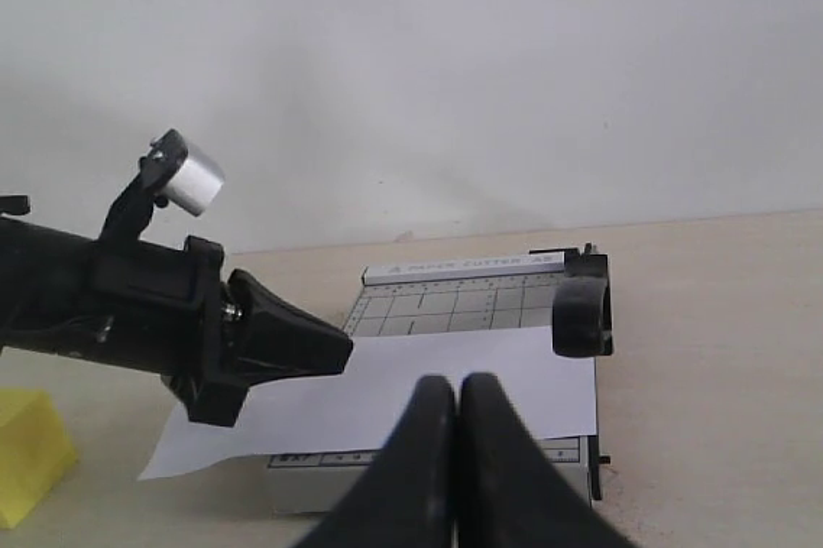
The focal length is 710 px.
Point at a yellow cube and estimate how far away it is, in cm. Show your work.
Location: (36, 451)
Opposite edges: (38, 391), (38, 502)
Span in the image = 502 - 391 = 111 px
Physical span ≈ 7.0 cm
Distance from the camera = focal length × physical span / span in the image = 710 × 7.0 / 111 = 44.8 cm
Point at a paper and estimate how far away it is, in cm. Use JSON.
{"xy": [342, 412], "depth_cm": 42.4}
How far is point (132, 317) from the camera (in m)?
0.327
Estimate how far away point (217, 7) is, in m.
0.659
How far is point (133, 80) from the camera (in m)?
0.709
